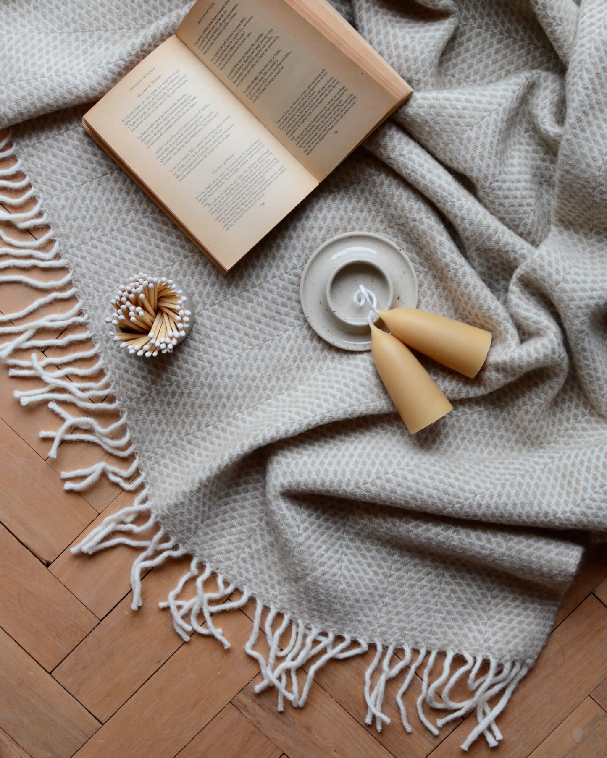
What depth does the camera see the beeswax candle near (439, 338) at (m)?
0.786 metres
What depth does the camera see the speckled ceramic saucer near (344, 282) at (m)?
0.832 metres
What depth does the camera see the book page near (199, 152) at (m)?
0.816 metres
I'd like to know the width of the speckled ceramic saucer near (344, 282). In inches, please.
4.2 inches
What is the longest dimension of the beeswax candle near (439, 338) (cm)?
10.2 centimetres
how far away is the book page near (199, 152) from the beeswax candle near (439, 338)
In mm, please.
272 millimetres
